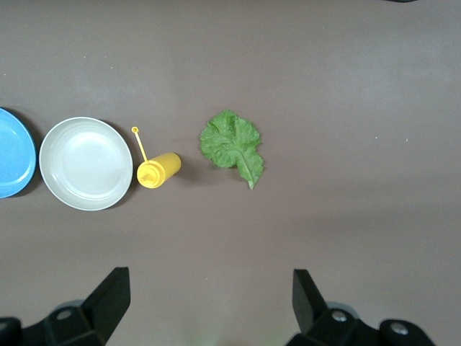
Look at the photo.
range to the lettuce leaf (cm): 57.1
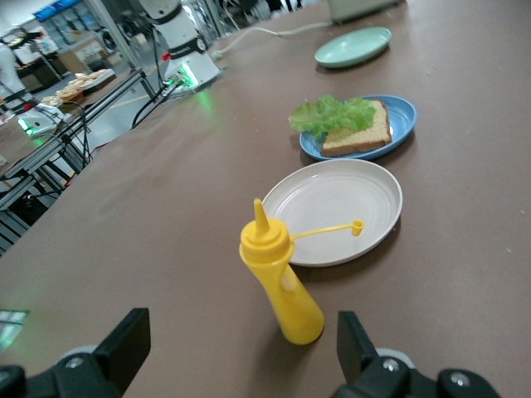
range to the bottle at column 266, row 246 (cm): 23.9
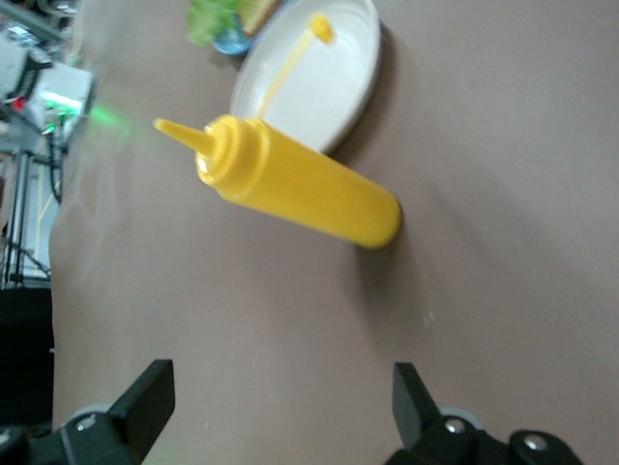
range to the yellow squeeze bottle (cm): 18.7
